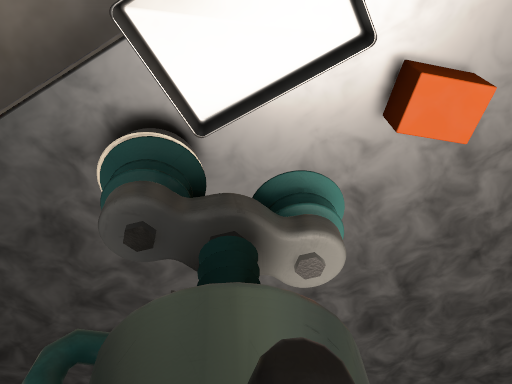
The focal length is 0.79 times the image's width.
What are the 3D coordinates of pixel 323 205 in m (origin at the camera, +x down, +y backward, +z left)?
(0.004, -0.121, -0.020)

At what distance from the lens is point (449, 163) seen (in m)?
0.54

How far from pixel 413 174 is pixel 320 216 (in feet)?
1.56

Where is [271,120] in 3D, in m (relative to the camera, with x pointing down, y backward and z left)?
(-0.087, -0.493, -0.019)

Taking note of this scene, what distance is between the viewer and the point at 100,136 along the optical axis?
491mm

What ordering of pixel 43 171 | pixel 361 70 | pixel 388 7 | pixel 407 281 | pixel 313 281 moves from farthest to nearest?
pixel 407 281, pixel 43 171, pixel 361 70, pixel 388 7, pixel 313 281

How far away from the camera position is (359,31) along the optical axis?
17.28 inches

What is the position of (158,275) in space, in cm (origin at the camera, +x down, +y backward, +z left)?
(12.8, -62.4, 15.0)

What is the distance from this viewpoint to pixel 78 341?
7.5cm

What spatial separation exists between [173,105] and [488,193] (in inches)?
17.76

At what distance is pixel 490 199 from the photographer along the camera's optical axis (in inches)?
22.96

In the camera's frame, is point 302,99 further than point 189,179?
Yes

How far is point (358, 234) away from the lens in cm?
60.4

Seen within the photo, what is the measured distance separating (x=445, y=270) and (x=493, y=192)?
0.15 m

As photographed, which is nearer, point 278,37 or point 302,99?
point 278,37

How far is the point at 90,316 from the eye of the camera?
0.67m

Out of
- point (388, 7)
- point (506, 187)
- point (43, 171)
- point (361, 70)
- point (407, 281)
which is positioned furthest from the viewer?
point (407, 281)

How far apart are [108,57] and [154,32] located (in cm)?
5.9

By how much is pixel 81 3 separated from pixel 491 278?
1.24 metres

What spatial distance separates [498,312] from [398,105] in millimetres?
494

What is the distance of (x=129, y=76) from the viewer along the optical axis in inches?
17.84

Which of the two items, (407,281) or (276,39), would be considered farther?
(407,281)

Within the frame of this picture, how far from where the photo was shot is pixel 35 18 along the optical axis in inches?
47.07
